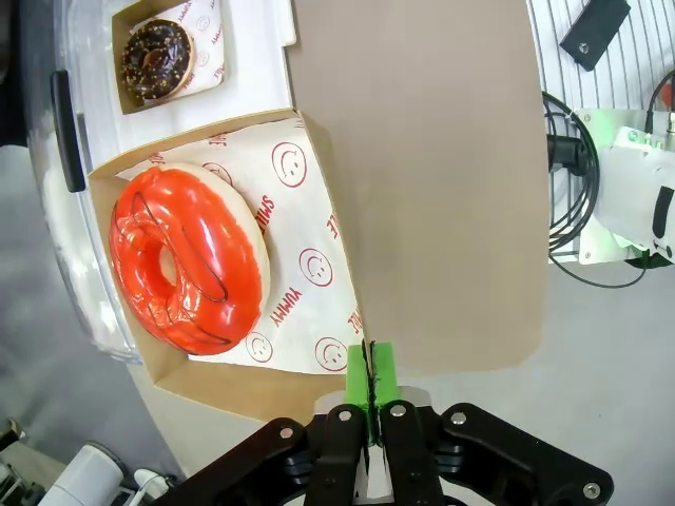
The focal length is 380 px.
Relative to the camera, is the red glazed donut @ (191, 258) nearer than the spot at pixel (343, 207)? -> yes
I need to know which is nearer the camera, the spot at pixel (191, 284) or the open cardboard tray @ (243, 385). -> Closer: the spot at pixel (191, 284)
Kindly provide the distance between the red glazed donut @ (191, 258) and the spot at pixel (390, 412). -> It's about 9.7 cm.
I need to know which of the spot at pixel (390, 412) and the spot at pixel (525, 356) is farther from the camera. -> I think the spot at pixel (525, 356).
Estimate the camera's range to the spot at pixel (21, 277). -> 173.3 cm, roughly.
